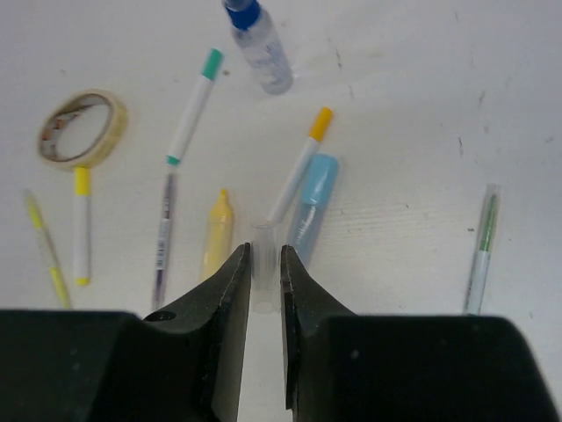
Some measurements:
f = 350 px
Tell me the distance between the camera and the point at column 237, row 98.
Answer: The camera is 33.7 centimetres from the point at column 237, row 98.
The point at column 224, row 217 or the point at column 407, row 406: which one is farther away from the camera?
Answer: That would be the point at column 224, row 217.
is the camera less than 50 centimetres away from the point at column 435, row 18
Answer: yes
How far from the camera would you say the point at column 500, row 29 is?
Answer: I'd say 28.7 centimetres.
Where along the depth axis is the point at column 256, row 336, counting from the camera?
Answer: 30.0 centimetres.
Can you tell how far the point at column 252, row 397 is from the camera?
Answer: 29.3 centimetres.
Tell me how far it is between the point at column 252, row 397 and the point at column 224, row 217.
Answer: About 15.7 centimetres apart.
